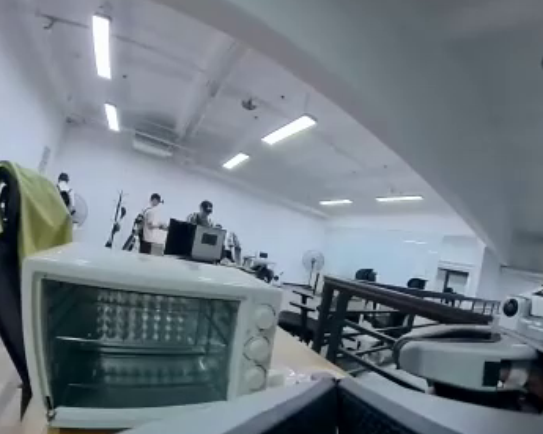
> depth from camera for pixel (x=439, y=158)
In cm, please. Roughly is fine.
Roughly 194cm from the viewpoint.
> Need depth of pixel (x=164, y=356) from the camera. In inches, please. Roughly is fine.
Depth: 16in.
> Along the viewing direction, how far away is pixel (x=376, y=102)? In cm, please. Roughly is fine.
Roughly 153cm from the viewpoint.
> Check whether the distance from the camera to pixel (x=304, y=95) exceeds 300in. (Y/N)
N
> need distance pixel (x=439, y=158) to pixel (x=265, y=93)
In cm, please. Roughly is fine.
280cm
